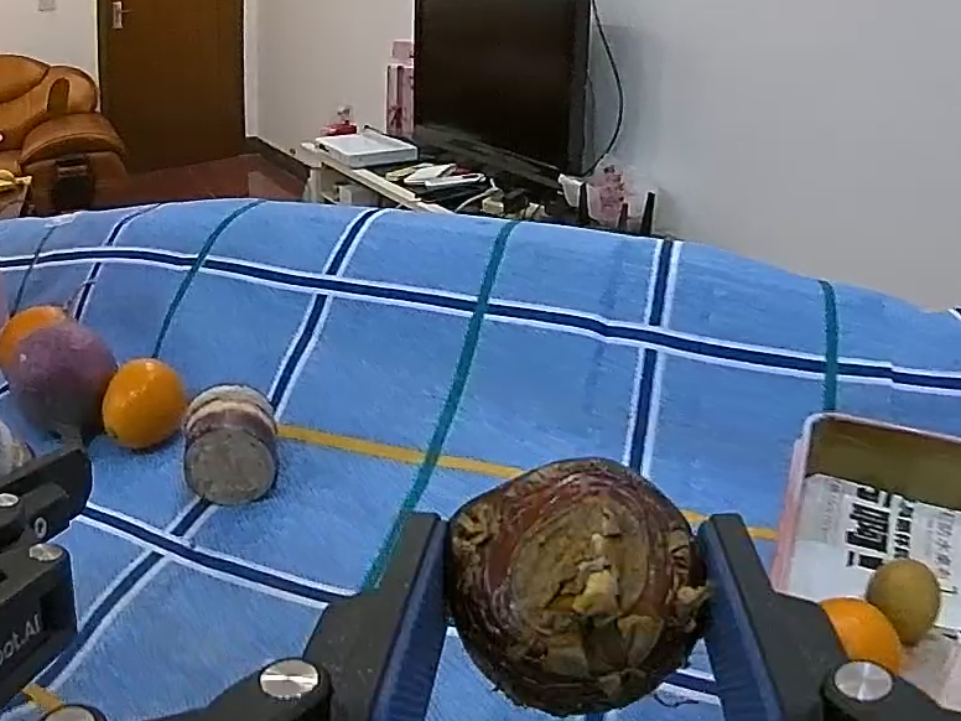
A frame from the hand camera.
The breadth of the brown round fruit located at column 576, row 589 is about 4cm.
